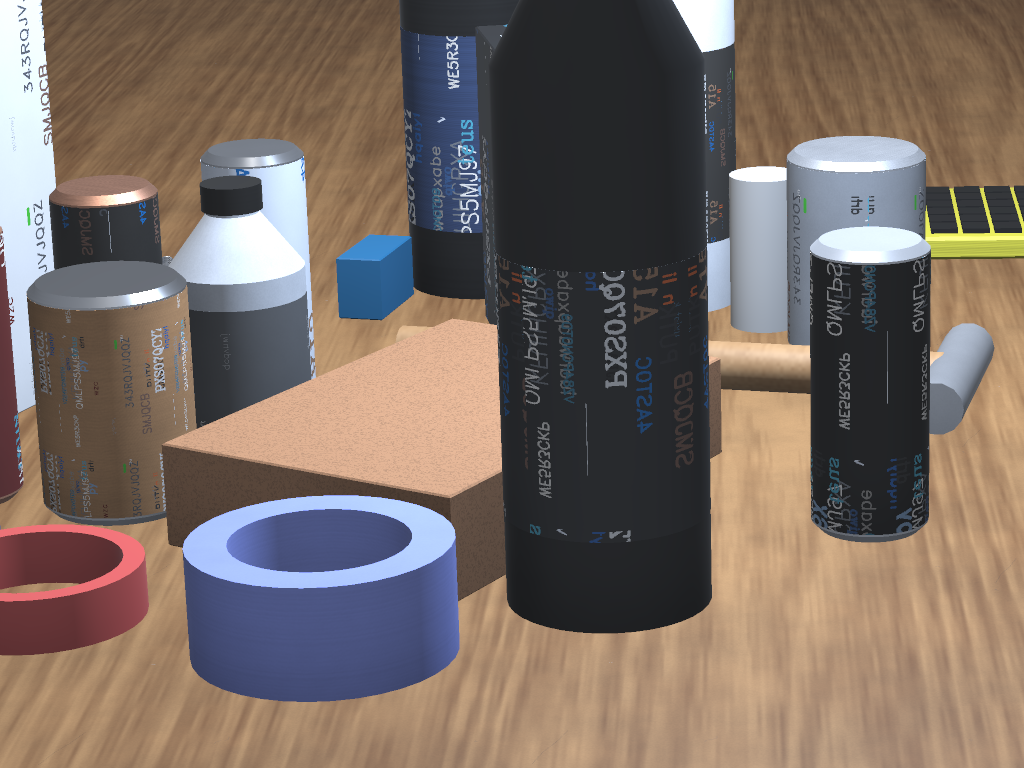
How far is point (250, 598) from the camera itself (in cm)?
119.0

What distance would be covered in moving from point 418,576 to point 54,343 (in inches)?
10.55

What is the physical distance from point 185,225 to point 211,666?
788 millimetres

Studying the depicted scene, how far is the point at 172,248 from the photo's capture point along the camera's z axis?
190.9cm

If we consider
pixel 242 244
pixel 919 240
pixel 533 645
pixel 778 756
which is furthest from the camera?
pixel 242 244

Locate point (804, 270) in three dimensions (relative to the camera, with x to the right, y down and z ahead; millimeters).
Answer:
(156, -61, 1614)

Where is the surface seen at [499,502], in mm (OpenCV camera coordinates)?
(-5, 51, 1313)

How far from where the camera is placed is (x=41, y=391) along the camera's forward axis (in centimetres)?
140.0

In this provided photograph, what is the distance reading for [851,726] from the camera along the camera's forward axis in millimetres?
1156

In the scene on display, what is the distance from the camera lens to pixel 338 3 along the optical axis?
9.090ft

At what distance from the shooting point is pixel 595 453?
48.57 inches

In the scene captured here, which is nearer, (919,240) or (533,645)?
(533,645)

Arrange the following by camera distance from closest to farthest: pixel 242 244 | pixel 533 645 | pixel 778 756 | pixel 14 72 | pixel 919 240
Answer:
pixel 778 756
pixel 533 645
pixel 919 240
pixel 242 244
pixel 14 72

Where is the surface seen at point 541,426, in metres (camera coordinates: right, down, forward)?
(0.012, 0.017, 1.239)

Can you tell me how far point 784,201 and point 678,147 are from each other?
45.9cm

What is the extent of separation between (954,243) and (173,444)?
2.060 ft

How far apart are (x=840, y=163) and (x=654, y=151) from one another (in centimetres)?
40.2

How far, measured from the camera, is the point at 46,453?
4.621 feet

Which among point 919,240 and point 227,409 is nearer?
point 919,240

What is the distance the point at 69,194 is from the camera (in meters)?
1.467

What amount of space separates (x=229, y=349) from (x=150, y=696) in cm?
28.4

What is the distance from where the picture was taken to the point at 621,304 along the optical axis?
121.6cm

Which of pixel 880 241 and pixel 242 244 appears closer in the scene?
pixel 880 241
